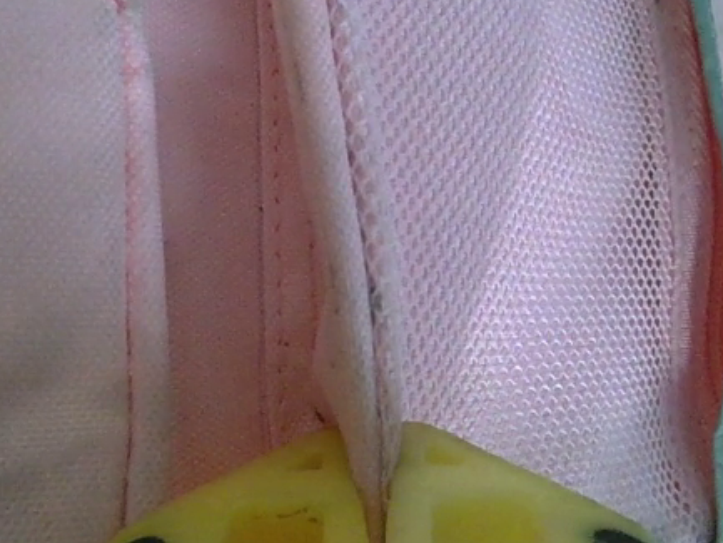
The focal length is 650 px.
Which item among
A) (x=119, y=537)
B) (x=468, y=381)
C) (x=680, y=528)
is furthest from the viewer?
(x=680, y=528)

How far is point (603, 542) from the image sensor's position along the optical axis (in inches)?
2.51

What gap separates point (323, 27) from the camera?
77 mm

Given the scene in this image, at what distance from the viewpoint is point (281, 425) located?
0.304 feet

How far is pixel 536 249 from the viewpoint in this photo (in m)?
0.106

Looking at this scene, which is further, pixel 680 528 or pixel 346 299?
pixel 680 528

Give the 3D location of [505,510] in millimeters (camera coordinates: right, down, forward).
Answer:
(16, 26, 73)

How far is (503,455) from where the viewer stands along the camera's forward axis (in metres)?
0.101

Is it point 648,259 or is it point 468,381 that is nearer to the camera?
point 468,381

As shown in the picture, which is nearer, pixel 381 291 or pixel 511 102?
pixel 381 291

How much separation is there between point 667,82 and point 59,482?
13.0cm

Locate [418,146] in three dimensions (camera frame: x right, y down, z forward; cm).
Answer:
(0.8, -1.7, 8.7)

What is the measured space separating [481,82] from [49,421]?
0.242ft

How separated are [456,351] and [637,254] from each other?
0.053 m

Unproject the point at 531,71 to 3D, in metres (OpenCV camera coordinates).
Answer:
(0.028, -0.033, 0.104)

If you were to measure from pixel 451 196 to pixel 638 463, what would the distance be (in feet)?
0.214

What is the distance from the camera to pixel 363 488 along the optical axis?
0.247 feet

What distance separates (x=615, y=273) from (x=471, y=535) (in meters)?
0.066

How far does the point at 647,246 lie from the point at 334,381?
76 mm

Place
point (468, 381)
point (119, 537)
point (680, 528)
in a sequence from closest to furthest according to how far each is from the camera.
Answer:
1. point (119, 537)
2. point (468, 381)
3. point (680, 528)

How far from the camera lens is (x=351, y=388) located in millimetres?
77

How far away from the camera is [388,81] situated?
85 millimetres

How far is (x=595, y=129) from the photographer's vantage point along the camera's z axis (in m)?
0.116
